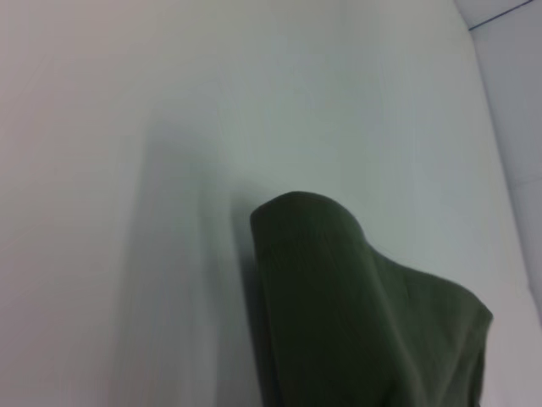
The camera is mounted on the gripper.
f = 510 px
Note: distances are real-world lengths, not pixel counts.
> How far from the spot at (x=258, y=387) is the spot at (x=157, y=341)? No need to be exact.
roughly 6 centimeters
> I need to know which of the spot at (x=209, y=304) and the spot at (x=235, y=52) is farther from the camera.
the spot at (x=235, y=52)
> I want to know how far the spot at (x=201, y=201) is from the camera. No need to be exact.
roughly 22 centimeters
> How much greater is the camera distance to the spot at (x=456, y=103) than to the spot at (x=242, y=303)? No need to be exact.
roughly 54 centimeters
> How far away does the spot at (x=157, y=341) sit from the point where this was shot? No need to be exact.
roughly 18 centimeters
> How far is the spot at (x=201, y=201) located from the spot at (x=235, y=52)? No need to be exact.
roughly 10 centimeters
